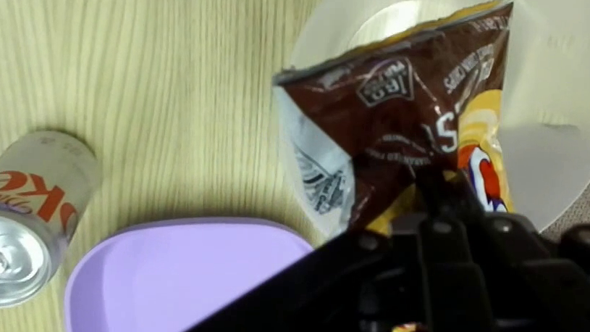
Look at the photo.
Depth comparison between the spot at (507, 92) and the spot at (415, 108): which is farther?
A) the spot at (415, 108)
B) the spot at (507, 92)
B

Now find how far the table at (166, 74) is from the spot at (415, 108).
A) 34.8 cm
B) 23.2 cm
B

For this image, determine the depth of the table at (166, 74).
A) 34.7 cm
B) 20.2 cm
A

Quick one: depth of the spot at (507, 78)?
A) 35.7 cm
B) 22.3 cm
A

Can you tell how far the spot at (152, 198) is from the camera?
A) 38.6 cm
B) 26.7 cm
A

